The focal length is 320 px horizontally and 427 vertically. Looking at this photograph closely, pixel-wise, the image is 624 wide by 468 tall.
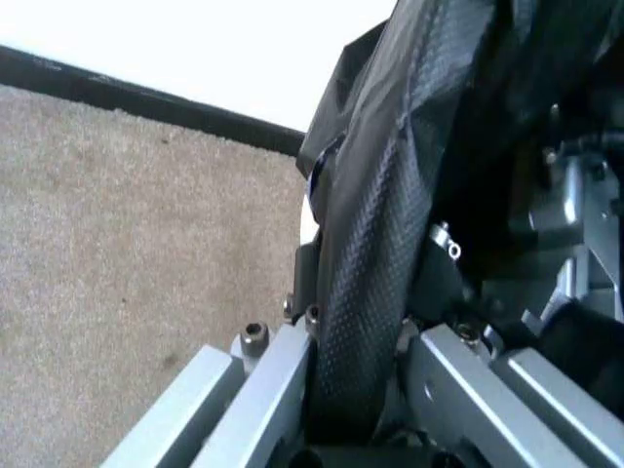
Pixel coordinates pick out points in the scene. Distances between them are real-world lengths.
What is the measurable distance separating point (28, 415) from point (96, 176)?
0.252 meters

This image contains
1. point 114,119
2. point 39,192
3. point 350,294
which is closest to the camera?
point 350,294

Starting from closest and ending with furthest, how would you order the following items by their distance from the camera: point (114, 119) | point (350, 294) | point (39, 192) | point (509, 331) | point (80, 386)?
point (350, 294) < point (509, 331) < point (80, 386) < point (39, 192) < point (114, 119)

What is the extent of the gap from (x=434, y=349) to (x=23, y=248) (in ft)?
1.717

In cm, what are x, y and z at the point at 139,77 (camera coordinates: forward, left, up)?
(49.5, 27.1, 18.9)

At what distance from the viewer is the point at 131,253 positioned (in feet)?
1.515

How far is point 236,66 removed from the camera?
49.9 cm

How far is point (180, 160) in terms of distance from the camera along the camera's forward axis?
544mm

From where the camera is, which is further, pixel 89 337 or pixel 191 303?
pixel 191 303

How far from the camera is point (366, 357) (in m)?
0.078

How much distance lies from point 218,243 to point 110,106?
0.803 ft

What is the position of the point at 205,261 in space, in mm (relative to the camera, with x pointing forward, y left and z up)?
(506, 169, -31)

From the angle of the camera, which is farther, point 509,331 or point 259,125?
point 259,125

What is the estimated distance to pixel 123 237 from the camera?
1.521 feet

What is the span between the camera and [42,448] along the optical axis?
0.354 m

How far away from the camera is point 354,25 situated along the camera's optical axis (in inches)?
18.24

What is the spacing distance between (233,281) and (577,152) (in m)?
0.462

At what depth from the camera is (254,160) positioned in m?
0.613

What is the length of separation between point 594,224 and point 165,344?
1.528 feet

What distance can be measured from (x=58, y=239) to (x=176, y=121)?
0.230m

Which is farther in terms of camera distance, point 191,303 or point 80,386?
point 191,303

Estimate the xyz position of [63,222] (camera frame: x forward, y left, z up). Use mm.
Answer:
(436, 346, 14)

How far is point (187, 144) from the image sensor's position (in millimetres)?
559
